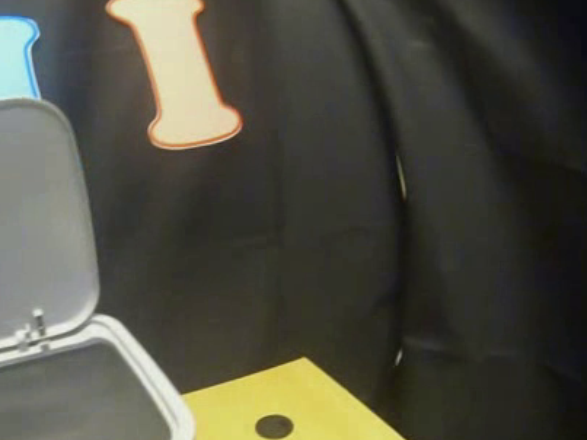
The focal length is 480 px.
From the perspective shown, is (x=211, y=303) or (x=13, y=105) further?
(x=211, y=303)

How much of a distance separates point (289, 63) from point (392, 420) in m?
0.843

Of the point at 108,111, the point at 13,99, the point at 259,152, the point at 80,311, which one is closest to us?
the point at 13,99

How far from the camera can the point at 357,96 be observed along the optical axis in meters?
0.894

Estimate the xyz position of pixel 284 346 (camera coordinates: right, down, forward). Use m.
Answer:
(-0.007, 0.246, 0.824)

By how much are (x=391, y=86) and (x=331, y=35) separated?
0.150 m

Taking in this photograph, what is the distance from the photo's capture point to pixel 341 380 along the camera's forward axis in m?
0.934

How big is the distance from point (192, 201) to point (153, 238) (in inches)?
3.43

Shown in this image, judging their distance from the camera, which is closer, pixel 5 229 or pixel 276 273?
pixel 5 229

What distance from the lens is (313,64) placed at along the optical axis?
2.723 feet

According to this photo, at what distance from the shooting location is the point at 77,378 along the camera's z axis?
308mm

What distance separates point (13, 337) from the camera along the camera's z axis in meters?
0.288

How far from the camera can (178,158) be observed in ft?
2.198

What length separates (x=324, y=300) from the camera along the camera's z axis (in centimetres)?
86.7

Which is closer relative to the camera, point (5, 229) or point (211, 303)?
point (5, 229)

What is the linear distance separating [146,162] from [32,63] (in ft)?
0.730

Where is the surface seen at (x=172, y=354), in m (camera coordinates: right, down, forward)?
(-0.181, 0.236, 0.686)

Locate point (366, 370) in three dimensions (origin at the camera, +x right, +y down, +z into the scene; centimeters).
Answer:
(18.3, 34.0, 97.7)

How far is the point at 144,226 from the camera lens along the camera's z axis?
0.642 meters

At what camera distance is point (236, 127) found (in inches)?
28.77

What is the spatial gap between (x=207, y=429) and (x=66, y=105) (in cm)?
54.2

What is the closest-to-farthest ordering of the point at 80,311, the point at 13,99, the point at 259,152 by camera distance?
1. the point at 13,99
2. the point at 80,311
3. the point at 259,152

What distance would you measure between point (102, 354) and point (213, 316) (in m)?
0.415
